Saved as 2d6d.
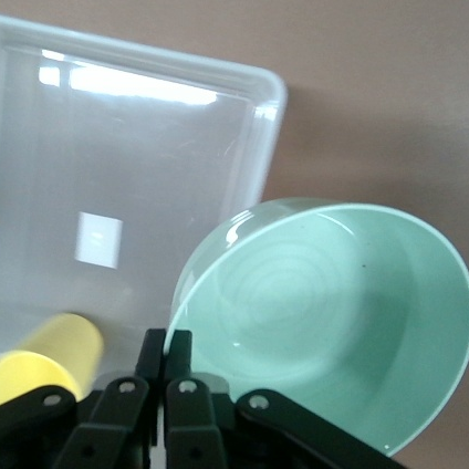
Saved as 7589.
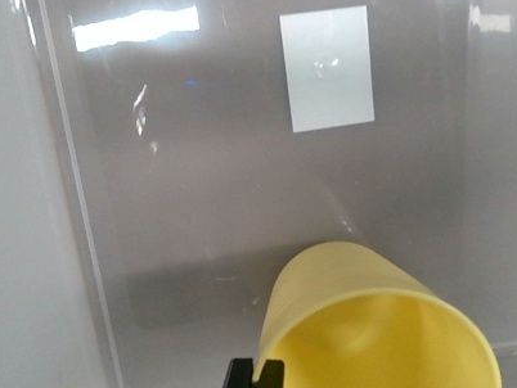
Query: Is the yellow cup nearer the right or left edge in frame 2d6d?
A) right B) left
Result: B
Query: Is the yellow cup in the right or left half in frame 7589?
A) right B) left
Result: A
